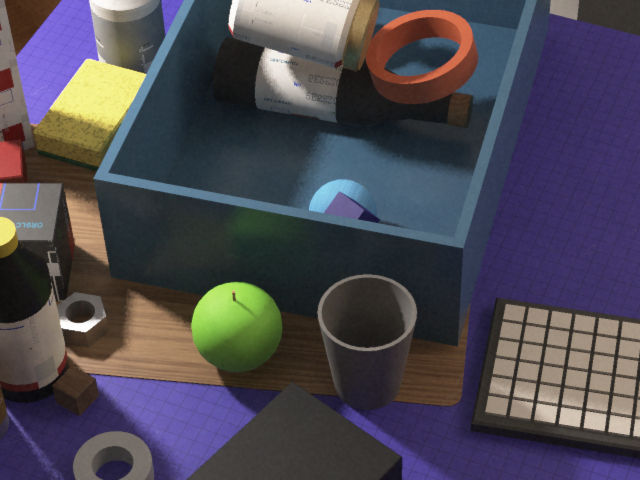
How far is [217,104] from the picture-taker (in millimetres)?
1583

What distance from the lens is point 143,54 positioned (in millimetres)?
1580

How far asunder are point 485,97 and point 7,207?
459 mm

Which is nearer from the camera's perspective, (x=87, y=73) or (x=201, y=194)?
(x=201, y=194)

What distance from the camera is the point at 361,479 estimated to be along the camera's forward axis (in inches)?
49.96

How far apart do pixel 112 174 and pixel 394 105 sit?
0.288m

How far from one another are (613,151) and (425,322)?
10.99 inches

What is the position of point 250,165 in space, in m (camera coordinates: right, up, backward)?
(-0.062, 0.067, -1.529)

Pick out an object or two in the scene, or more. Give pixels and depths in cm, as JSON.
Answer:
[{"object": "nut", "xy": [85, 329], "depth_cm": 138.5}]

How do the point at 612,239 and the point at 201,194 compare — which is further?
the point at 612,239

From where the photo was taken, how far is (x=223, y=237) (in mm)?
1369

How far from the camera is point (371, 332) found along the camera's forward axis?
1.361 m

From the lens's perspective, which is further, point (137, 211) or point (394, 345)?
point (137, 211)

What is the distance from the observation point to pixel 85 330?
138.4 cm

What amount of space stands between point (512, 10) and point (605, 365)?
42.2 centimetres

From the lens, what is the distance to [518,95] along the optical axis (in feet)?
4.886

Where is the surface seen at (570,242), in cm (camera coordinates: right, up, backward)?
(21.4, -0.2, -146.4)

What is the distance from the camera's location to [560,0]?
2.832 meters
